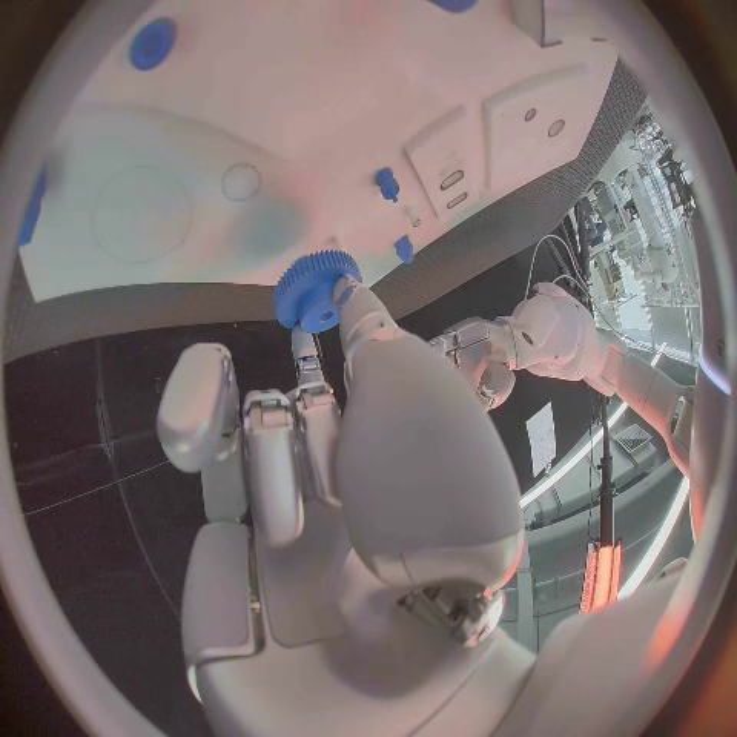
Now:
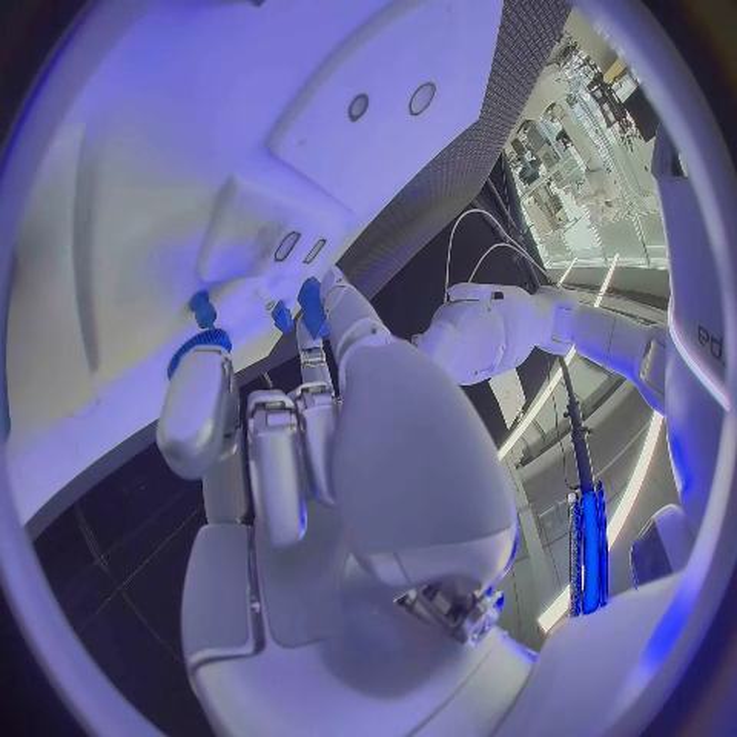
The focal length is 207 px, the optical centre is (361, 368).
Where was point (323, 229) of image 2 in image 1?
[471, 185]
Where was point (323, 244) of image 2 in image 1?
[463, 199]
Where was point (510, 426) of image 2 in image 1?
[536, 475]
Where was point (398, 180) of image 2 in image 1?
[518, 180]
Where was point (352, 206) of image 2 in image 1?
[491, 181]
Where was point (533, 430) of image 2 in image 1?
[550, 498]
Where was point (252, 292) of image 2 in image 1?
[406, 205]
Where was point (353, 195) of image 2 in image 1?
[496, 173]
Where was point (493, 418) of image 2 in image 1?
[521, 459]
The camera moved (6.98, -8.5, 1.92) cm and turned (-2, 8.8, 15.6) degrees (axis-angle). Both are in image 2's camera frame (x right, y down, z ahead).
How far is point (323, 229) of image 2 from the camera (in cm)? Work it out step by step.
Match in image 1: (471, 185)
Lens distortion: too large to triangulate
Depth ≈ 14.4 cm
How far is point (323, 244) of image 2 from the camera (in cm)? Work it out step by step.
Match in image 1: (463, 199)
Lens distortion: too large to triangulate
Depth ≈ 16.3 cm
